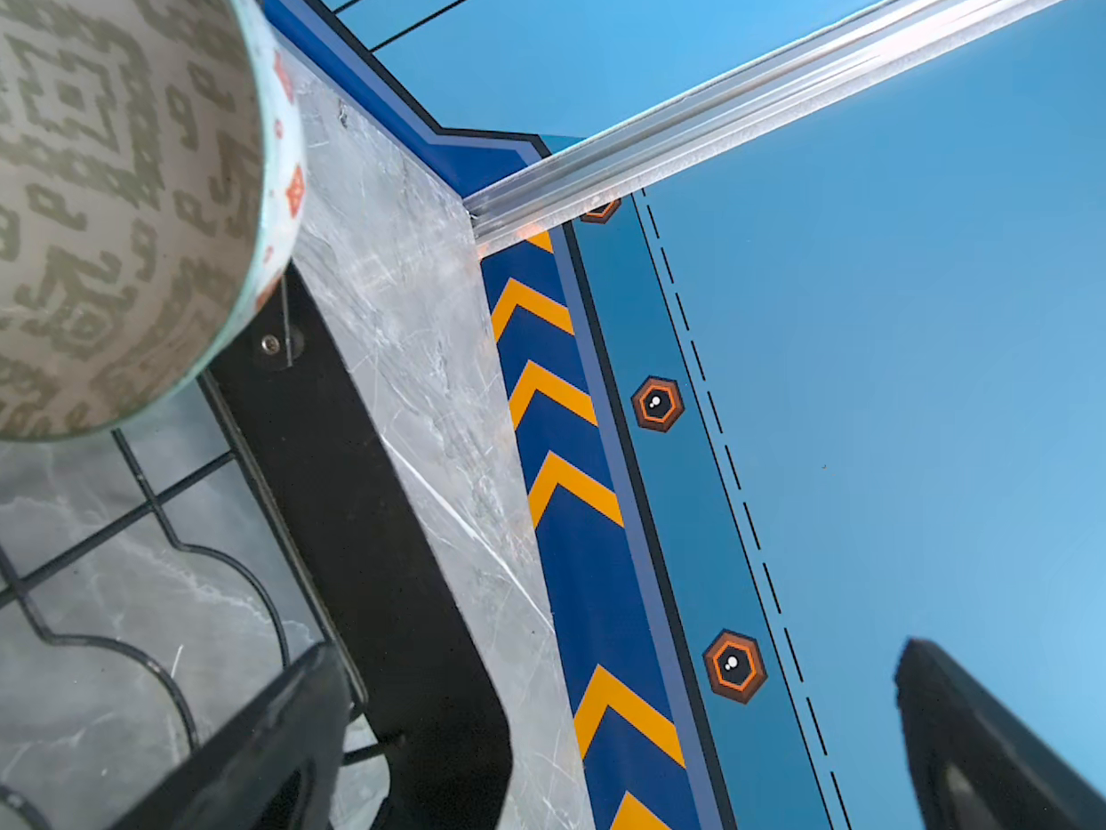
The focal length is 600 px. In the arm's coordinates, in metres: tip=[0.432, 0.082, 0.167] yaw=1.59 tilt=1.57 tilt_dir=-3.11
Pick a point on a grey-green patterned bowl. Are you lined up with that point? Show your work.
Grey-green patterned bowl: pixel (28, 28)
Spot straight below the gripper: below the picture
Error right in the picture ≈ -0.140 m
Error up in the picture ≈ 0.098 m
Picture right, in the arm's axes = (cos(yaw), sin(yaw)) = (cos(1.59), sin(1.59)) = (-0.019, 1.000)
Picture up, in the arm's axes = (-sin(yaw), cos(yaw)) = (-1.000, -0.019)
Move = error right × picture right + error up × picture up = -0.140 × (-0.019, 1.000) + 0.098 × (-1.000, -0.019) = (-0.095, -0.142) m
Goal = tip + move = (0.432, 0.082) + (-0.095, -0.142) = (0.337, -0.060) m
Distance to move = √((-0.095)² + (-0.142)²) = 0.171 m
Lined up (within 0.02 m)? 0.171 ≥ 0.02, so no
